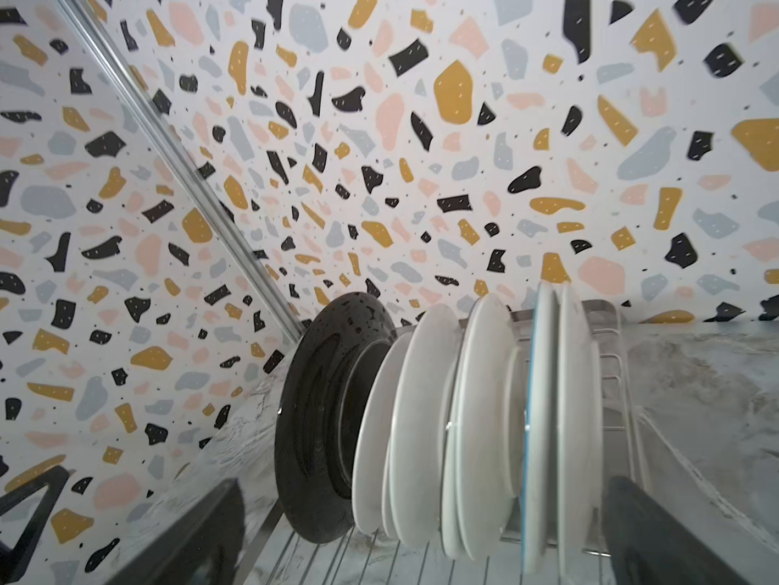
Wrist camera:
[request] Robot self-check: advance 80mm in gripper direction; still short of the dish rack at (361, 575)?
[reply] yes
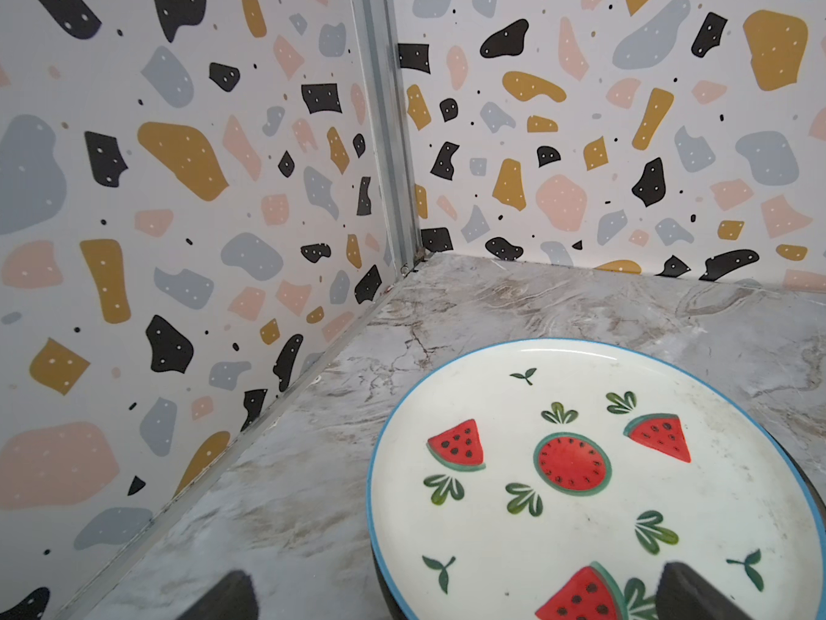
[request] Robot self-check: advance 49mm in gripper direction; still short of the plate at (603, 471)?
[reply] yes
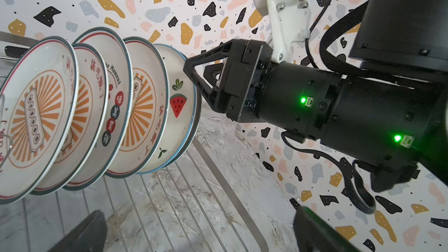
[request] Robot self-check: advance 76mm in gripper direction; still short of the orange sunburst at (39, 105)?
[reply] yes
